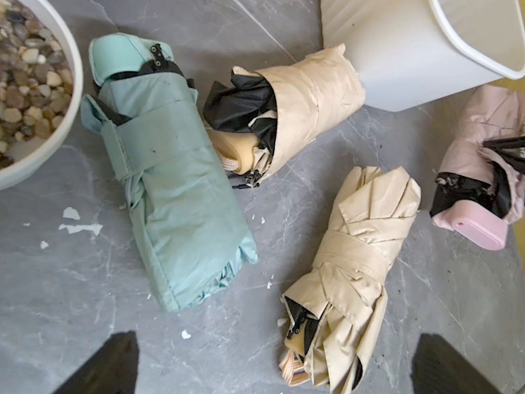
Q1. gripper axis vs the teal umbrella at pixel <191, 229>: inside 4 centimeters?
A1. No.

Q2. how far is the tied beige umbrella at pixel <336, 302> away from the gripper tips
A2. 16.8 centimeters.

Q3. Tell me whether the jaws would still fall short of the teal umbrella at pixel <191, 229> once pushed 6 centimeters along their axis.
A3. Yes.

